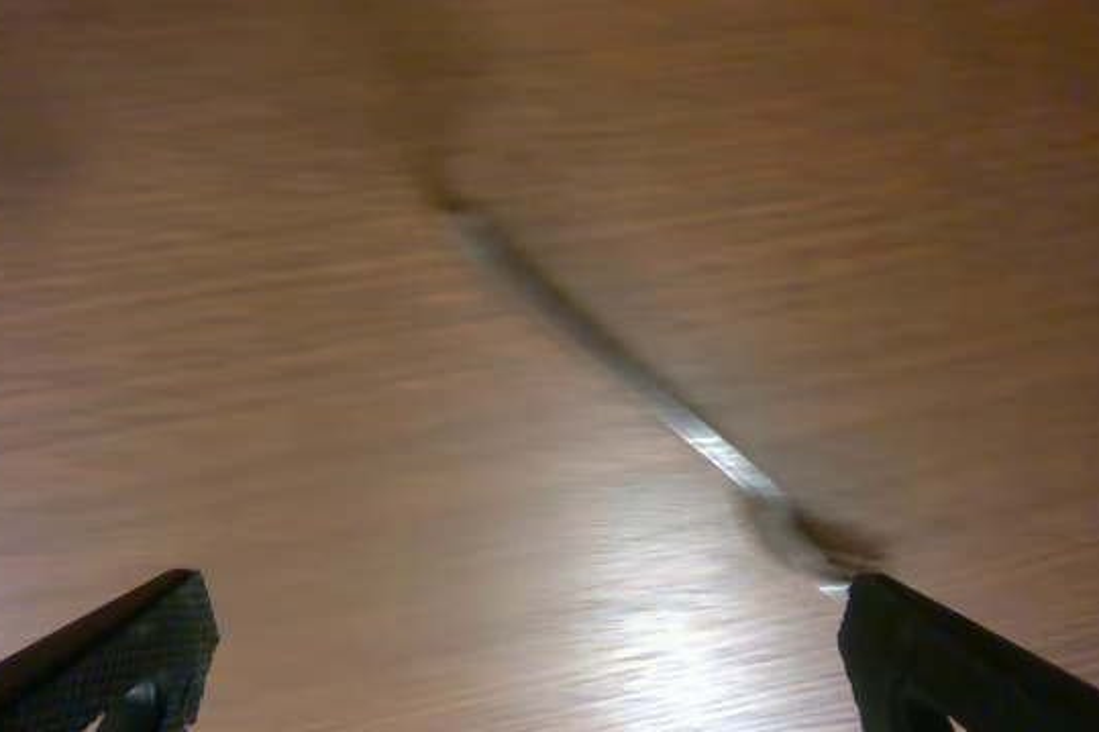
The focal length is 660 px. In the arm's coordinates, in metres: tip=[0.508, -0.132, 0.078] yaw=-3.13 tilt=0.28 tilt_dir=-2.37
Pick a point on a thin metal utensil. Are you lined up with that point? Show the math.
Thin metal utensil: pixel (781, 527)
Spot straight below the gripper: (457, 426)
Error right in the image ≈ 0.098 m
Error up in the image ≈ -0.039 m
Image right, in the arm's axes = (cos(yaw), sin(yaw)) = (cos(-3.13), sin(-3.13)) = (-1.000, -0.012)
Image up, in the arm's axes = (-sin(yaw), cos(yaw)) = (0.012, -1.000)
Move = error right * image right + error up * image up = 0.098 * (-1.000, -0.012) + (-0.039) * (0.012, -1.000) = (-0.098, 0.038) m
Target = tip + move = (0.508, -0.132) + (-0.098, 0.038) = (0.410, -0.094) m
Length of the move = sqrt((-0.098)^2 + 0.038^2) = 0.105 m
Lined up (within 0.02 m)? 0.105 >= 0.02, so no
